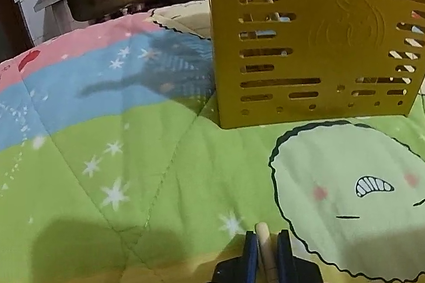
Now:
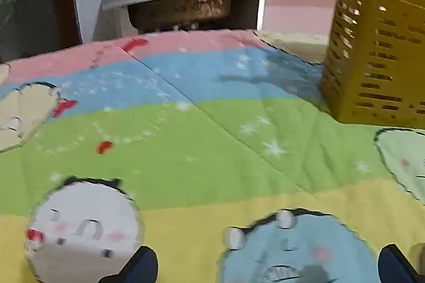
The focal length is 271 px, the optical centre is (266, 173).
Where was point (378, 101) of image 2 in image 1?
[278, 89]
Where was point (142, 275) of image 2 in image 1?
on the gripper
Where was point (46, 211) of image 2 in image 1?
out of view
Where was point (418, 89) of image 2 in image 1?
[347, 60]
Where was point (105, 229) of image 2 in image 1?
out of view
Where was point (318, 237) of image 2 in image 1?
out of view
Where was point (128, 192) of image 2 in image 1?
out of view
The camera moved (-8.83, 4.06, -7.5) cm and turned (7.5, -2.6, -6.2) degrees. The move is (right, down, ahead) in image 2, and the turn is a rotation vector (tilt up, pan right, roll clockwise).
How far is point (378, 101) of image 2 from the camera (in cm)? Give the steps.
In image 1: (278, 89)
Lens distortion: too large to triangulate
Depth ~ 23.7 cm
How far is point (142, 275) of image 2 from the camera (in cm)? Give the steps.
In image 1: it moves with the camera, so can't triangulate
Depth ~ 9.3 cm
